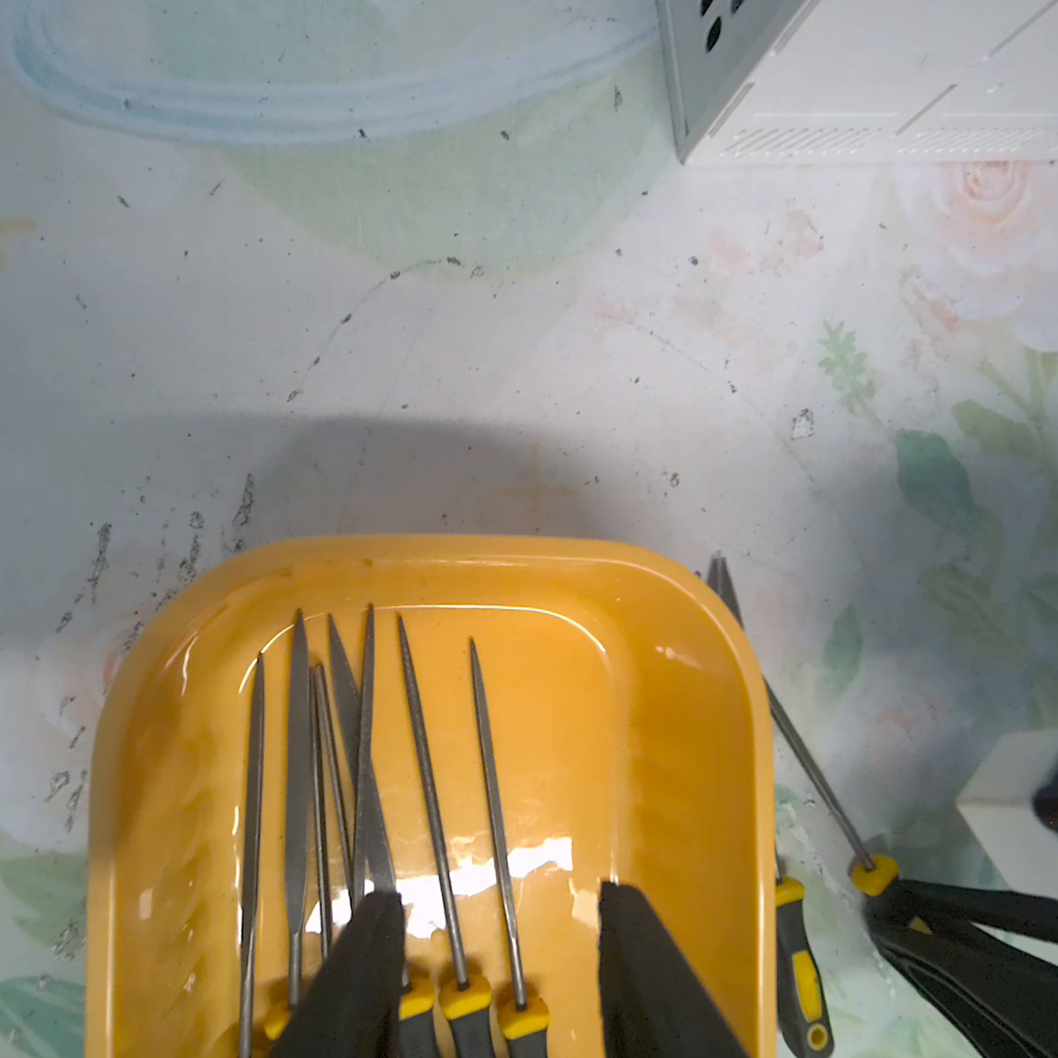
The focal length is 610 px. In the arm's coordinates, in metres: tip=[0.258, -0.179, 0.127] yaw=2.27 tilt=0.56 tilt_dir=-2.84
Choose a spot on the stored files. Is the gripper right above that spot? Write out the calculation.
Stored files: pixel (430, 768)
Spot straight below the gripper: (419, 724)
Error right in the picture ≈ 0.004 m
Error up in the picture ≈ -0.014 m
Picture right, in the arm's axes = (cos(yaw), sin(yaw)) = (cos(2.27), sin(2.27)) = (-0.644, 0.765)
Picture up, in the arm's axes = (-sin(yaw), cos(yaw)) = (-0.765, -0.644)
Move = error right * picture right + error up * picture up = 0.004 * (-0.644, 0.765) + (-0.014) * (-0.765, -0.644) = (0.008, 0.012) m
New position = tip + move = (0.258, -0.179) + (0.008, 0.012) = (0.266, -0.167) m
Length of the move = sqrt(0.008^2 + 0.012^2) = 0.014 m
Lined up (within 0.02 m)? 0.014 < 0.02, so yes
